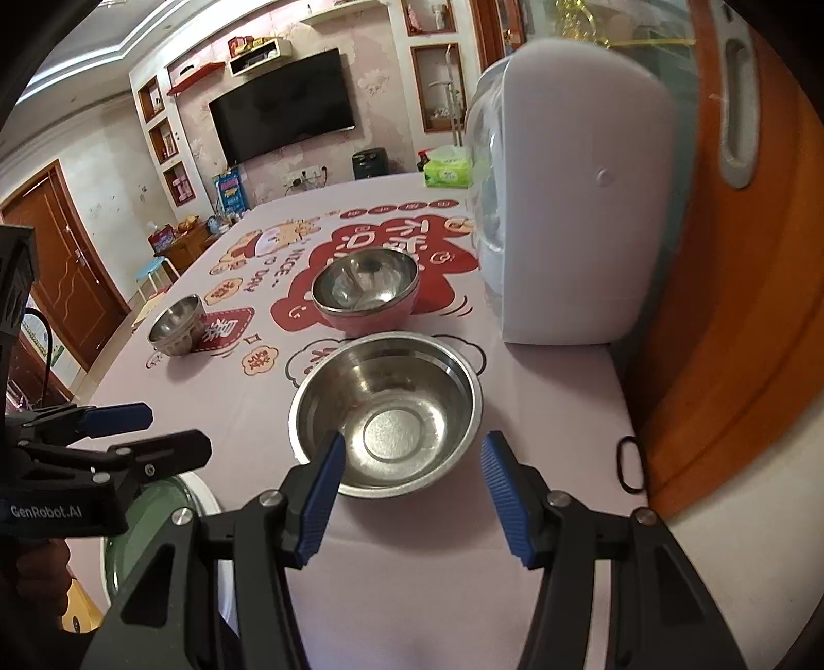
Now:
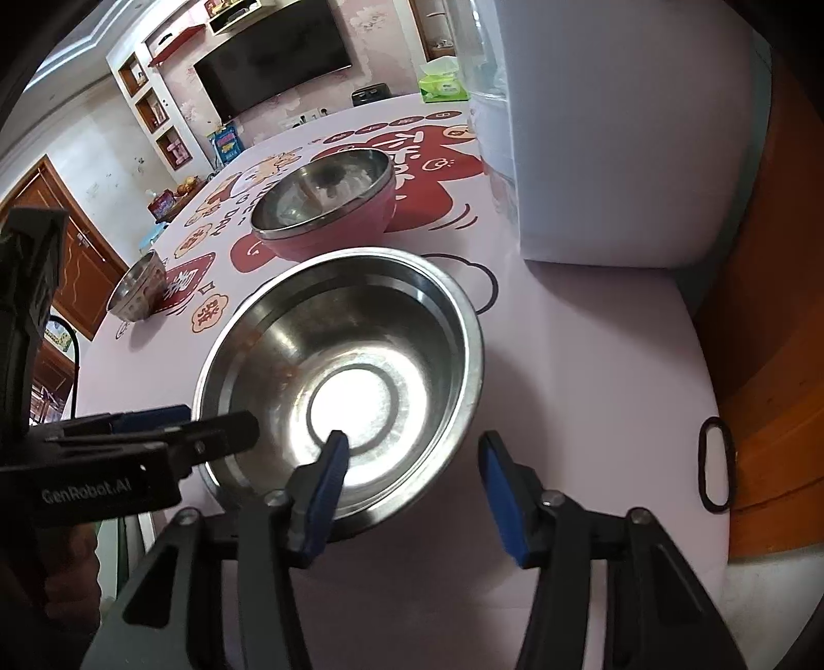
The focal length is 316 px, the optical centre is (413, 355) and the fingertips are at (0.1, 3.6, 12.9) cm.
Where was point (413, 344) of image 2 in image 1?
[436, 395]
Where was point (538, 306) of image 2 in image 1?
[513, 373]
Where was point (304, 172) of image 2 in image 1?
[350, 260]
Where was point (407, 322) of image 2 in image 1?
[432, 382]
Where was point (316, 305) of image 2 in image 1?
[369, 367]
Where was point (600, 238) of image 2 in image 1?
[554, 330]
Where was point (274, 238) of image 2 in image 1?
[336, 315]
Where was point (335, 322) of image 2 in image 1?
[380, 378]
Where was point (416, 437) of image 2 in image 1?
[438, 451]
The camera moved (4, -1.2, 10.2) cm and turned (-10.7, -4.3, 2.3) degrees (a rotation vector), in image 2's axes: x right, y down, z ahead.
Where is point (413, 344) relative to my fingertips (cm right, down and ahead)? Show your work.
Same point in image 1: (436, 395)
Lens distortion: small
Corrected for the turn = (436, 395) rotated by (10.7, 4.3, -2.3) degrees = (460, 334)
Parallax in x = 460 - 413 = 47 px
Pixels from centre = 460 - 413 = 47 px
Depth = (focal length · move right - pixels from centre · move ahead) / parallax = (316 · 4 - 47 · 10.2) / 47 = (1264 - 479.4) / 47 = 784.6 / 47 = 16.7 cm
Right of the camera = (x - centre x) · depth / focal length = (413 - 413) · 16.7 / 316 = 0.0 cm
Down from the camera = (y - centre y) · depth / focal length = (344 - 355) · 16.7 / 316 = -0.6 cm
From the fingertips = (right, down, depth) - fingertips = (0.0, -0.6, 16.7) - (0.1, 3.6, 12.9) = (-0.1, -4.2, 3.8) cm
If I closed now, would that point be between the fingertips? no
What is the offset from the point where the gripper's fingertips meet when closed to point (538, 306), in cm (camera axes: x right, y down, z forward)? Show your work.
Same point in image 1: (513, 373)
Lens distortion: small
Corrected for the turn = (513, 373) rotated by (10.7, 4.3, -2.3) degrees = (540, 309)
Parallax in y = 309 - 306 = 3 px, too small to triangulate
Depth ≈ 18.0 cm
Right of the camera ≈ 7.6 cm
Down from the camera ≈ -3.0 cm
From the fingertips = (right, down, depth) - fingertips = (7.6, -3.0, 18.0) - (0.1, 3.6, 12.9) = (7.5, -6.6, 5.1) cm
If I closed now, would that point be between the fingertips? no
